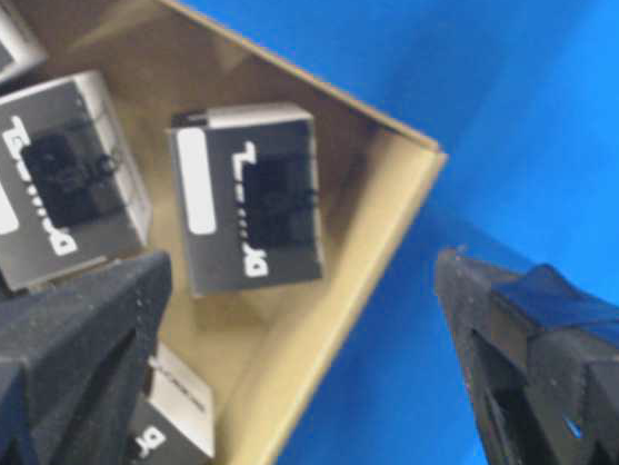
Operator: camera-to-pixel column 51, row 191 minus camera-to-pixel column 577, row 326 in centimeters? Digits only.
Robot: 12.8
Operator: depth of pixel column 113, row 345
(in centimeters) Digits only.
Robot: 12.2
Operator: Work out which of pixel column 601, row 368 and pixel column 111, row 362 is closer to the camera.
Robot: pixel column 601, row 368
